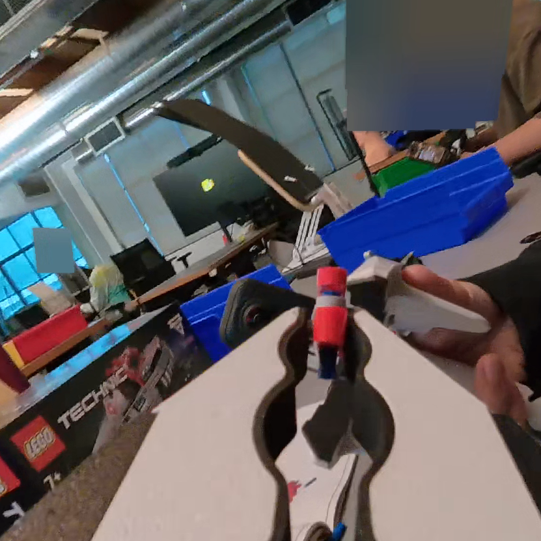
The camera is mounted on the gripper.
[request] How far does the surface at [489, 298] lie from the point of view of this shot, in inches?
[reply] About 11.9 in from the camera.
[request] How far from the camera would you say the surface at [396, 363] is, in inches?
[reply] That's 4.2 in.
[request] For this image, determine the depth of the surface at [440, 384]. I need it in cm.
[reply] 9.9 cm from the camera.
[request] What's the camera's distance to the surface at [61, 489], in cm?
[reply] I'd estimate 7.9 cm.
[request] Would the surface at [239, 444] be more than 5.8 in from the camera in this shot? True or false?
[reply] false
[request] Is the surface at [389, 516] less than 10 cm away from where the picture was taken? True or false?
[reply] true
